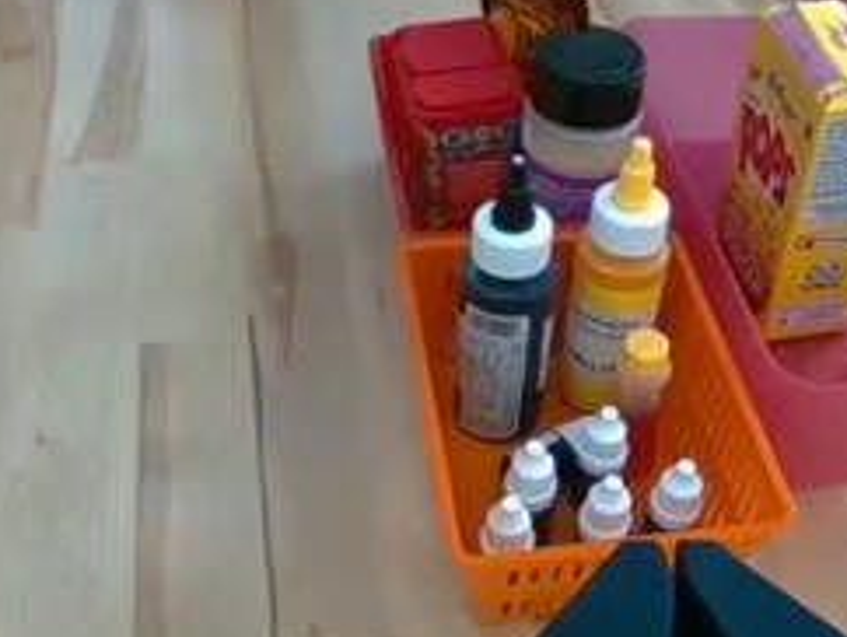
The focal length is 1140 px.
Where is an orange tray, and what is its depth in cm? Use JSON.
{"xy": [705, 425], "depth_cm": 41.6}
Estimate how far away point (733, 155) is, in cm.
50.0
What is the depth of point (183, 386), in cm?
45.1
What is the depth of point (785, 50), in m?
0.440
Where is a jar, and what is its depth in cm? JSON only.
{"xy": [586, 64], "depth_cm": 43.3}
